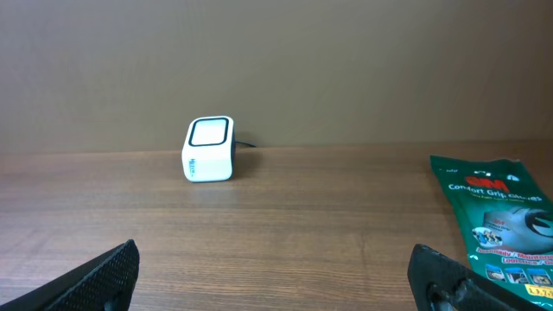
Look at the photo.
**Question:** What's the distance to the spot at 218,99 from the camera position?
**Answer:** About 23.8 inches.

**Question:** What's the distance to the spot at 297,102 from the camera position?
**Answer:** About 23.3 inches.

**Question:** What's the distance to the spot at 239,154 from the camera position?
**Answer:** About 24.4 inches.

**Question:** What's the distance to the packet at pixel 500,215 from the camera position?
**Answer:** About 14.5 inches.

**Question:** What's the distance to the spot at 172,268 from the camera position?
**Answer:** About 13.3 inches.

**Question:** What's the distance to the scanner at pixel 209,149 from the camera position?
**Answer:** About 19.8 inches.

**Question:** Could you estimate how far the spot at 253,128 is from the camera?
**Answer:** About 24.7 inches.

